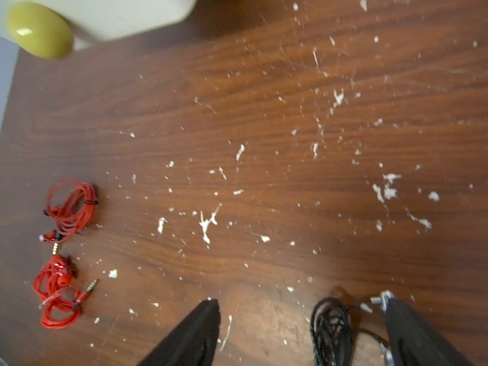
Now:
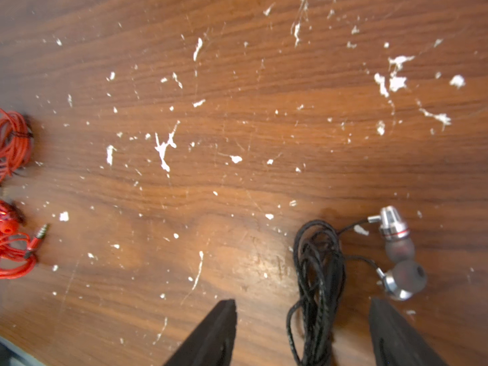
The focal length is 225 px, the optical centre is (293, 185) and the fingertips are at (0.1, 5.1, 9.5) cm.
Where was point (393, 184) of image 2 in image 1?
[390, 271]
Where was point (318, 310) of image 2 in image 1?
out of view
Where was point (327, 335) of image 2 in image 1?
out of view
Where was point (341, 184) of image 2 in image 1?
[349, 267]
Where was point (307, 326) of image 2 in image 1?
out of view
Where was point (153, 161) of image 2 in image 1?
[196, 233]
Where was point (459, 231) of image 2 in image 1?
[445, 315]
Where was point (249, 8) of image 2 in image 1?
[280, 128]
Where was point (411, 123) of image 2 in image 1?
[402, 224]
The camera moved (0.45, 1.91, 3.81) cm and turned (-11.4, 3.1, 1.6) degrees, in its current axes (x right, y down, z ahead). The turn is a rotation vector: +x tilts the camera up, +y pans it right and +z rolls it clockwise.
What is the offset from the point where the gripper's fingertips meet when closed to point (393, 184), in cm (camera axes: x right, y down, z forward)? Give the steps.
Same point in image 1: (390, 271)
Lens distortion: small, but non-square pixels can throw off triangulation
Depth: about 10.5 cm
Right of the camera = (x - centre x) * depth / focal length = (393 - 293) * 10.5 / 225 = 4.7 cm
Down from the camera = (y - centre y) * depth / focal length = (184 - 185) * 10.5 / 225 = 0.0 cm
From the fingertips = (right, down, depth) - fingertips = (4.7, 0.0, 10.5) - (0.1, 5.1, 9.5) = (4.6, -5.1, 1.0) cm
Would closing now pinch that exact spot? no
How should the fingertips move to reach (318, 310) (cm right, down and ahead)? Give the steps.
Same point in image 1: out of view, so can't triangulate
Depth: about 10.5 cm
Right of the camera: about 1.1 cm
Down from the camera: about 5.5 cm
From the fingertips = (right, down, depth) - fingertips = (1.1, 5.5, 10.5) - (0.1, 5.1, 9.5) = (1.0, 0.4, 1.0) cm
Would closing now pinch that exact spot? maybe
